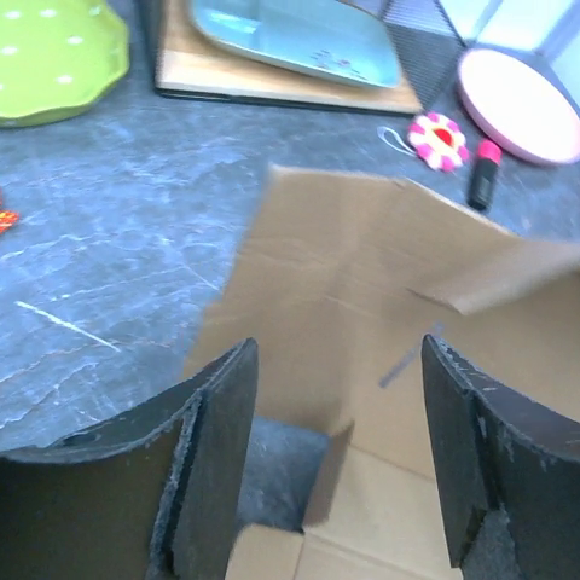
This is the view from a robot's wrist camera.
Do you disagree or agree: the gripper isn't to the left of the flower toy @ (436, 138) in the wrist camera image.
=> disagree
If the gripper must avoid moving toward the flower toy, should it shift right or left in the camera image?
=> left
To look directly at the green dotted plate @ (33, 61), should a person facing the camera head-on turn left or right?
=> right
